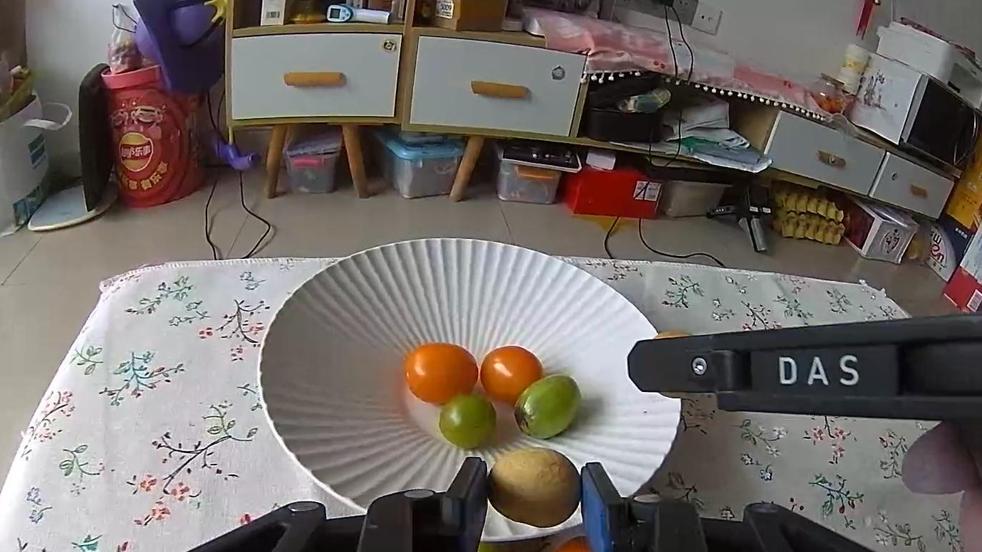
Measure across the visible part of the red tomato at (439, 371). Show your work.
Physical span ~ 3.5 cm
Edge pixels: (407, 383), (474, 360)
Span in the image = sqrt((474 - 407)**2 + (383 - 360)**2) = 71 px
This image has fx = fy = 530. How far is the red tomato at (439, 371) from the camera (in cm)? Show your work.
Distance = focal length * physical span / span in the image = 530 * 3.5 / 71 = 26.1 cm
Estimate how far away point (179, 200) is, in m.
1.001
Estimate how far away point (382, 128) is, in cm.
112.1
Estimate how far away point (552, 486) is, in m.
0.139
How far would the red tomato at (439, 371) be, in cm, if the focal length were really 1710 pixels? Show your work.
Distance = focal length * physical span / span in the image = 1710 * 3.5 / 71 = 84.3 cm
